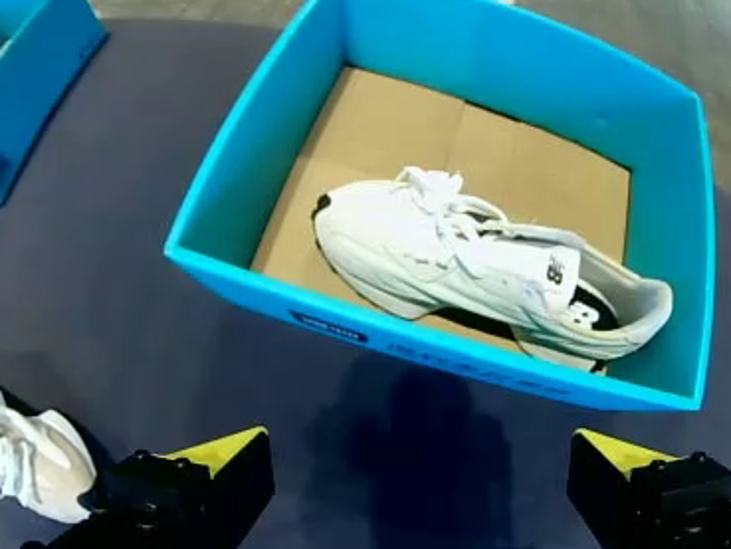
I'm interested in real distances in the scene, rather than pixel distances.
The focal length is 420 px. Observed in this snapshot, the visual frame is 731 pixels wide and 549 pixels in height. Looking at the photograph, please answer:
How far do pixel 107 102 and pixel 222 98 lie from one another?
180 mm

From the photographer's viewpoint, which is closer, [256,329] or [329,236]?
[329,236]

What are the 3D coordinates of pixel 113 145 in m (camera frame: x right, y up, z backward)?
(-0.310, 0.154, -0.423)

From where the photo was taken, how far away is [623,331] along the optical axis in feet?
0.85

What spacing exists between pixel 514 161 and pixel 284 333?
285 millimetres

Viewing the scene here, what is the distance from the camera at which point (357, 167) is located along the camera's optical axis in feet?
1.32

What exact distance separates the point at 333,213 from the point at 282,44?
0.463 feet

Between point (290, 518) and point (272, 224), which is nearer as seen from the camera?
point (290, 518)

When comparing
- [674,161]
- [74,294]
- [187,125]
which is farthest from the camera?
[187,125]

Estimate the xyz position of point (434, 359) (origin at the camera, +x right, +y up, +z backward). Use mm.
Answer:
(50, -62, -297)

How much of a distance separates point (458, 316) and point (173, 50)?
1.627ft

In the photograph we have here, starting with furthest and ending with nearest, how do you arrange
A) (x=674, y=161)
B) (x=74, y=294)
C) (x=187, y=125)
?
(x=187, y=125), (x=74, y=294), (x=674, y=161)

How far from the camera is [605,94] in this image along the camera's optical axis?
33.3 centimetres

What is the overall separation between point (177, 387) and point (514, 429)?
0.31 metres

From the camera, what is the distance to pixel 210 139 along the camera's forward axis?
1.377 feet

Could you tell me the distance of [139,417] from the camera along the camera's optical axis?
1.125 feet

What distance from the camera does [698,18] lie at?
5.308 feet

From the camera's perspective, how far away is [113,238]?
39.1 cm

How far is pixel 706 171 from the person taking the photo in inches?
10.11

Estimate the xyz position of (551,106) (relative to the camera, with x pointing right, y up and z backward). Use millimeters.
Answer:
(189, 179, -379)

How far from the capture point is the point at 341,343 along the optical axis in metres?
0.36

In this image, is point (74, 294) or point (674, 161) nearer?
point (674, 161)

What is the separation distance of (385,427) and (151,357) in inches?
9.04
